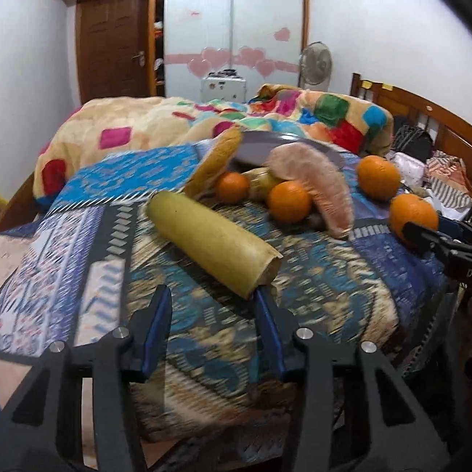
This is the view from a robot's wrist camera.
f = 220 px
**relative to the purple plate at (257, 145), is the long yellow-green fruit at (235, 256) down or up in the photo**
down

**Is the 60 mm opening of the gripper too small for the long yellow-green fruit at (235, 256)? (yes/no)**
no

**With the purple plate at (257, 145) as the destination, does the long yellow-green fruit at (235, 256) travel closer to the camera or farther from the camera?**
farther

